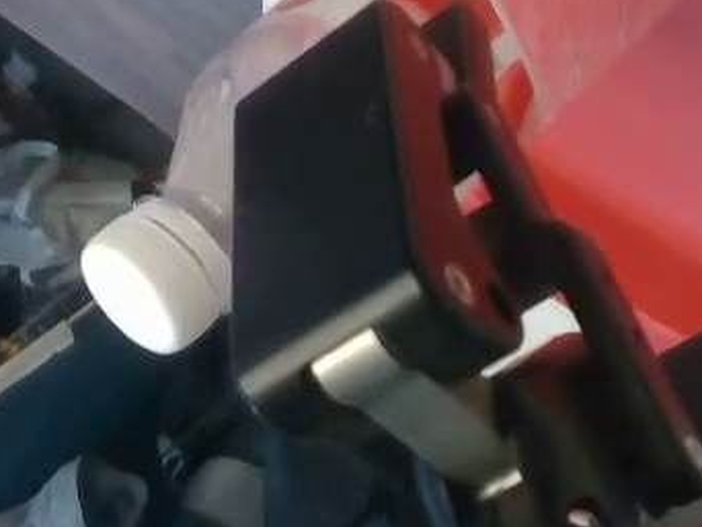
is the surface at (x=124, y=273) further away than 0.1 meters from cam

Yep

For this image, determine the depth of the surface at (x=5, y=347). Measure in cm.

Approximately 237.8 centimeters

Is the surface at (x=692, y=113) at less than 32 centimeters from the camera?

Nope

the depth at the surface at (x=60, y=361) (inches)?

Approximately 86.0 inches

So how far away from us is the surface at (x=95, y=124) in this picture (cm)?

Approximately 257.1 centimeters

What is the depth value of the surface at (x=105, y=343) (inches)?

Approximately 87.7 inches

